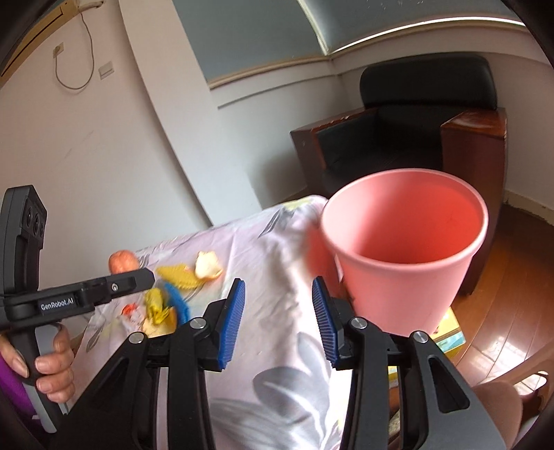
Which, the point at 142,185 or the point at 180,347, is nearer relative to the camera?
the point at 180,347

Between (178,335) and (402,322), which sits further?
(402,322)

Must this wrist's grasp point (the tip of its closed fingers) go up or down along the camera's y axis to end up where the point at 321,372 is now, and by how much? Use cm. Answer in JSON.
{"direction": "down", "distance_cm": 8.9}

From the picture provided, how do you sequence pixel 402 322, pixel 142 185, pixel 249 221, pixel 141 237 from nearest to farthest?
pixel 402 322
pixel 249 221
pixel 142 185
pixel 141 237

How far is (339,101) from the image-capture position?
54.33 inches

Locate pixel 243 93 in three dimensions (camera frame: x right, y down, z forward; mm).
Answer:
(-203, -811, 1086)

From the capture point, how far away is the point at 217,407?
0.134m

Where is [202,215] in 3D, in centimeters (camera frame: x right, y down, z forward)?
(-42.5, -7.3, 115.3)

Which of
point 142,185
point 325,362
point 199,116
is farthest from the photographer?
point 142,185

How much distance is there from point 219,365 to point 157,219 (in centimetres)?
119.0

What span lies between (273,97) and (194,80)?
1.860 feet

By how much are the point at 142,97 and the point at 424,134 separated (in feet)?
4.544

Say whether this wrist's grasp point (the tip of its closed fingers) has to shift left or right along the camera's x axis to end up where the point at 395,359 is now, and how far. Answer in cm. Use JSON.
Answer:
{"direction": "right", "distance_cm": 4.4}

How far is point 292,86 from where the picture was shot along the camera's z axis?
3.940ft

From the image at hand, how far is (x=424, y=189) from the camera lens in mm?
282

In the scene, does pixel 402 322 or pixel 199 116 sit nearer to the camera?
pixel 402 322

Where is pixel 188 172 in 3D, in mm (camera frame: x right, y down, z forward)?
(-428, -269, 942)

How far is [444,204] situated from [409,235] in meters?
0.098

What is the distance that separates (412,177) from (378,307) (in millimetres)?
215

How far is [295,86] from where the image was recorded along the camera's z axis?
1.211 meters

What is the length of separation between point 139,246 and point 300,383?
4.019 feet

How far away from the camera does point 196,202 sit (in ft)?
3.655

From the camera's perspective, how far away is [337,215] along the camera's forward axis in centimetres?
30.1

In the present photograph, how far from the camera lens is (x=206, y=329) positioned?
74 mm

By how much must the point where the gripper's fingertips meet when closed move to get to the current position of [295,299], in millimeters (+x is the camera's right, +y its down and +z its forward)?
(18, 37, 84)

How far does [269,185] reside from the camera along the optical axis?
1.403 metres

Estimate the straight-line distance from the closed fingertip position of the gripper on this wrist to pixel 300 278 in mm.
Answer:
113
